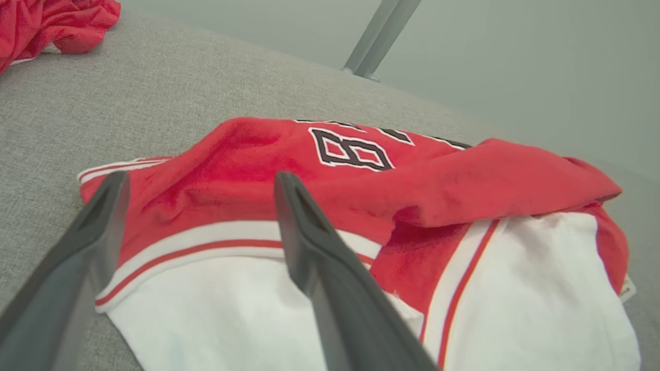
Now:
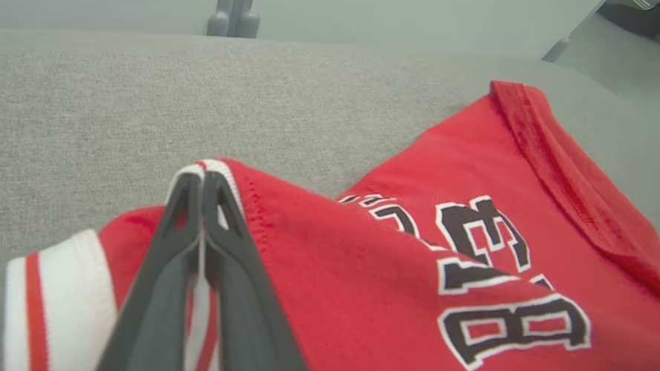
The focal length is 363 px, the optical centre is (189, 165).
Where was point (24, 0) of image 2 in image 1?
[196, 23]
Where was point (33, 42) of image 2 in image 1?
[240, 42]
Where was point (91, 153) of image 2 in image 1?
[287, 110]
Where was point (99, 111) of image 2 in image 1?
[289, 91]
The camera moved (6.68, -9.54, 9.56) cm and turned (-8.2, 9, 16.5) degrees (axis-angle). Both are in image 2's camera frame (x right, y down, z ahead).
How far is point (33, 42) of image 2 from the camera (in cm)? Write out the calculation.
Match in image 1: (240, 42)
Lens distortion: small
With the camera's turn undone = (240, 42) rotated by (8.2, -9, -16.5) degrees = (138, -20)
Disparity in x = 138 - 33 = 105 px
Pixels from centre = 138 - 189 = -51 px
Depth = (focal length * move right - pixels from centre * move ahead) / disparity = (363 * 6.68 - (-51) * 9.56) / 105 = (2424.84 - (-487.56)) / 105 = 2912.4 / 105 = 27.7 cm
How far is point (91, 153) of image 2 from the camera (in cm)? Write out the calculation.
Match in image 1: (287, 110)
Lens distortion: small
With the camera's turn undone = (287, 110) rotated by (8.2, -9, -16.5) degrees = (204, 40)
Disparity in x = 204 - 91 = 113 px
Pixels from centre = 204 - 189 = 15 px
Depth = (focal length * move right - pixels from centre * move ahead) / disparity = (363 * 6.68 - 15 * 9.56) / 113 = (2424.84 - 143.4) / 113 = 2281.44 / 113 = 20.2 cm
